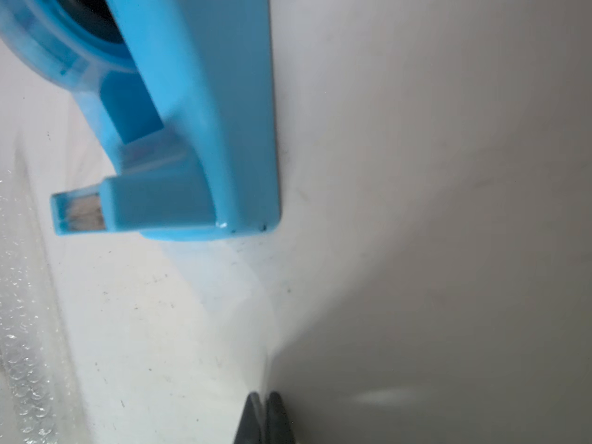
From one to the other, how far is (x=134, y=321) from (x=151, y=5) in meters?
0.12

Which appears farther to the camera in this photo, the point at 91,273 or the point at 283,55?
the point at 91,273

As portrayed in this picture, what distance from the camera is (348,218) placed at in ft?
0.25

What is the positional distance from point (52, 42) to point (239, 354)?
0.309 ft

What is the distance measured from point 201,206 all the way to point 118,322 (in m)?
0.12

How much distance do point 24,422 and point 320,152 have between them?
11.90 inches

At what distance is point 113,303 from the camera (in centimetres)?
15.2

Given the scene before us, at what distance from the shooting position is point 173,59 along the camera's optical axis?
6.4 cm

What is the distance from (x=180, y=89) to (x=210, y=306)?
2.77 inches

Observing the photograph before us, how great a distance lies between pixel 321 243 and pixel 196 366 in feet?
0.25

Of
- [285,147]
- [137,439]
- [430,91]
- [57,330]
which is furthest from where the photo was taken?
[57,330]

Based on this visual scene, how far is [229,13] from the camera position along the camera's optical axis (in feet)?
0.23

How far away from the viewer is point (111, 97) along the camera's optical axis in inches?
3.22

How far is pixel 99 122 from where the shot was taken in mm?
87

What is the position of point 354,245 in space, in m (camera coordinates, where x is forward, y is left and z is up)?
(0.076, -0.013, -0.005)

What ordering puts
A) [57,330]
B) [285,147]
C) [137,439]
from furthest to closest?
[57,330]
[137,439]
[285,147]

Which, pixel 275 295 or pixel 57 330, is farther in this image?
pixel 57 330

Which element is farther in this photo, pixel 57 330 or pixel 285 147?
pixel 57 330

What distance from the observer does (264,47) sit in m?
0.08

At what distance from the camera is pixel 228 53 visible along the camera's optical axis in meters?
0.07

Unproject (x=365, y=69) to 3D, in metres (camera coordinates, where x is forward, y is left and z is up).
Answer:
(0.069, -0.014, 0.030)

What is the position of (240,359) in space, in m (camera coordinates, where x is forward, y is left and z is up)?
(0.104, 0.019, -0.043)

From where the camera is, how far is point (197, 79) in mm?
66
